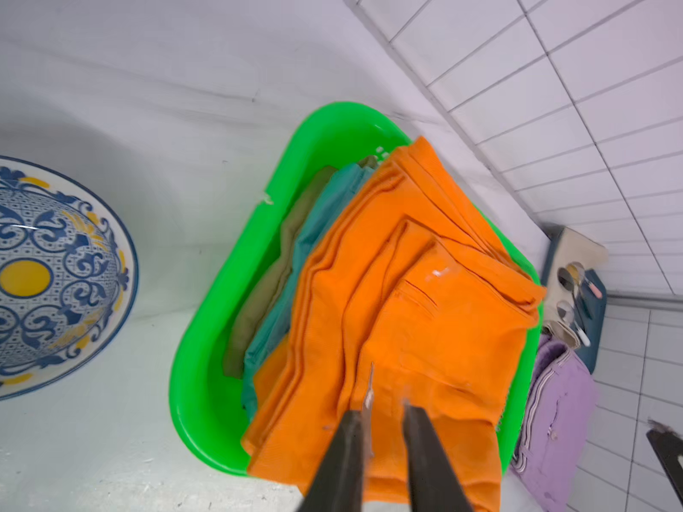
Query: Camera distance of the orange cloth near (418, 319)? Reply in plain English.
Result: Roughly 233 mm.
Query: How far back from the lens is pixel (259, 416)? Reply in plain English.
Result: 182 mm from the camera.
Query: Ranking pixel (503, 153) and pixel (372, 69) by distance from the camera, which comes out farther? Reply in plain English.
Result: It would be pixel (503, 153).
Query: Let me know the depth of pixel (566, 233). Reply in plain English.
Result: That's 539 mm.
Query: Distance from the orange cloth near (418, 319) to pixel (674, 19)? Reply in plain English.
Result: That's roughly 327 mm.
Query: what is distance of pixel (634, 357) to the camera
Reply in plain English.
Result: Pixel (634, 357) sits about 611 mm away.
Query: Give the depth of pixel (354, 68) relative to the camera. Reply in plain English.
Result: It's about 345 mm away.
